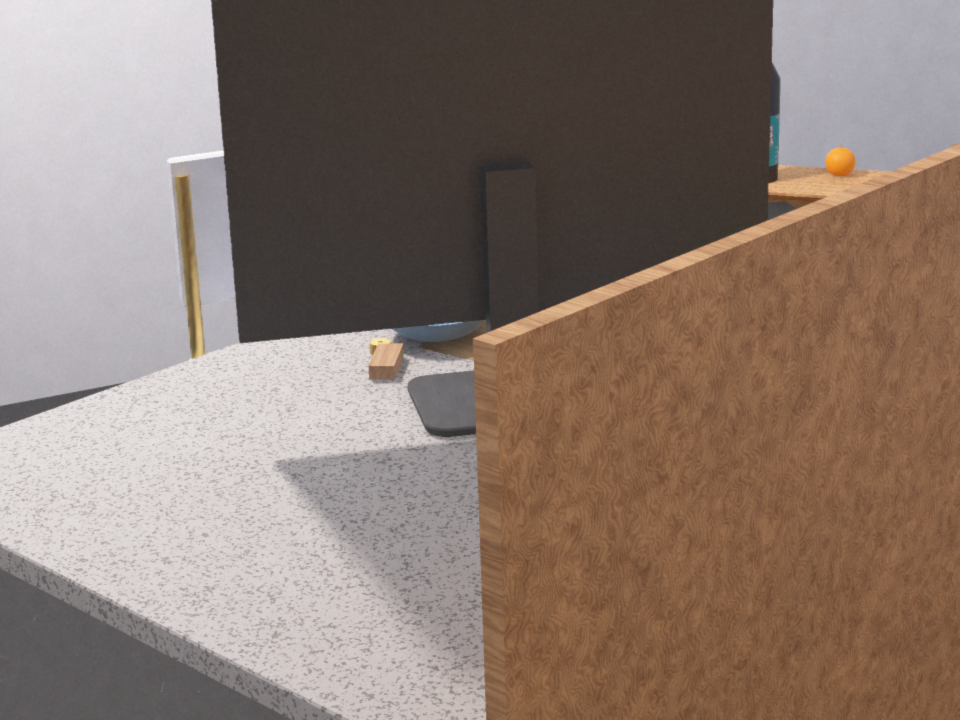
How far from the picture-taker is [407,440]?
199.8 centimetres

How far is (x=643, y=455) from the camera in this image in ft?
4.50

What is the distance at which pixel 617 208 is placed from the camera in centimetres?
203.4

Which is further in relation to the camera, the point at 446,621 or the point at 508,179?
the point at 508,179

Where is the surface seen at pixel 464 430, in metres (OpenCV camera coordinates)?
(-0.017, 0.077, 2.000)

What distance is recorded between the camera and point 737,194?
205.7 cm

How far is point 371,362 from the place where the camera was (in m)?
2.18

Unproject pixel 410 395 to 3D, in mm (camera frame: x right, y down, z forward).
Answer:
(-80, 41, 2107)

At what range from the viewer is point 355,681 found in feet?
5.01

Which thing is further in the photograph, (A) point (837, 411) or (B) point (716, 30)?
(B) point (716, 30)

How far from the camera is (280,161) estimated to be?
1.94 metres

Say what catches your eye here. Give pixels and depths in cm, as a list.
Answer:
- block (386, 361): 217.7 cm

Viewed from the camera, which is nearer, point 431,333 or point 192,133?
point 431,333

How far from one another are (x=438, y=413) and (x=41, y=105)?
2.61 m

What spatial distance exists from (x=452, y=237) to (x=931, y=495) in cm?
59.3

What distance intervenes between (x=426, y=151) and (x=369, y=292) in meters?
0.17

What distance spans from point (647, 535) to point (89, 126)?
3.28 meters

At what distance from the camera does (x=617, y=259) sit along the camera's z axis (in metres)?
2.06
